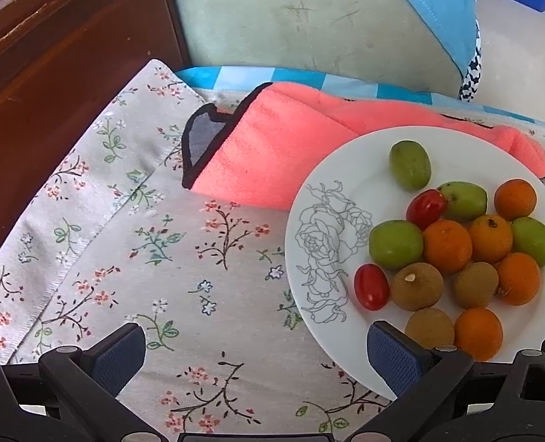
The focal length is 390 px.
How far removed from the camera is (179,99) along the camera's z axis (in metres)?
0.366

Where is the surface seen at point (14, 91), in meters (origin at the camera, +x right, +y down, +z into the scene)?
(-0.189, -0.098, 0.234)

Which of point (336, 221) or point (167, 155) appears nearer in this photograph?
point (336, 221)

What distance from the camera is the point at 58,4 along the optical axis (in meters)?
0.230

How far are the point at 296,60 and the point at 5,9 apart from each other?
11.71 inches

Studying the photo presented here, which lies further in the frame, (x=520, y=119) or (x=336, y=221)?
(x=520, y=119)

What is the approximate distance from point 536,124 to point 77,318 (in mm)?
436

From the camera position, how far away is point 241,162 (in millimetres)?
277

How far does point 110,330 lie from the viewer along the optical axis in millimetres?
233

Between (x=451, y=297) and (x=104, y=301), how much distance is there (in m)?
0.224

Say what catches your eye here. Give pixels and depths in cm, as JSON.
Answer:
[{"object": "white plate", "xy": [320, 238], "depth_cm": 24.1}, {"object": "pink cloth", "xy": [256, 154], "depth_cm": 28.0}]

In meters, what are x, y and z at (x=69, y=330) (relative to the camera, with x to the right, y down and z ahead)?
(-0.139, 0.074, 0.236)

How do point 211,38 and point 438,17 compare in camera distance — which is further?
point 211,38

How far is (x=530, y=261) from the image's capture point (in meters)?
0.198

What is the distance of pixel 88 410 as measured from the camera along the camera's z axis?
0.214 feet

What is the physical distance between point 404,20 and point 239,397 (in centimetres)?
33.6

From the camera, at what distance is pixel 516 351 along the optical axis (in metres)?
0.189

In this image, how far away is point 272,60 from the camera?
0.414 metres
